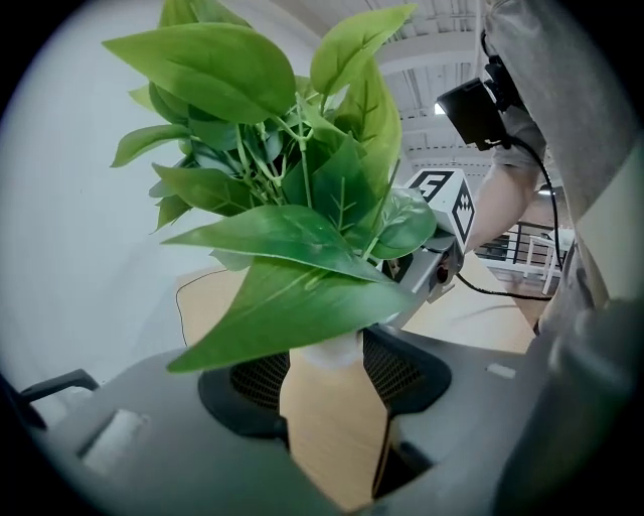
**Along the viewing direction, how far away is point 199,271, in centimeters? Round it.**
53 cm.

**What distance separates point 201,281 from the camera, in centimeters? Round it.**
47 cm.

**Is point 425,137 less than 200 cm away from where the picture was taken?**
No.

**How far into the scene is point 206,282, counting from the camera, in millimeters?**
465 mm.

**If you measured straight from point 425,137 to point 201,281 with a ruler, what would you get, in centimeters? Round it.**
504 cm.

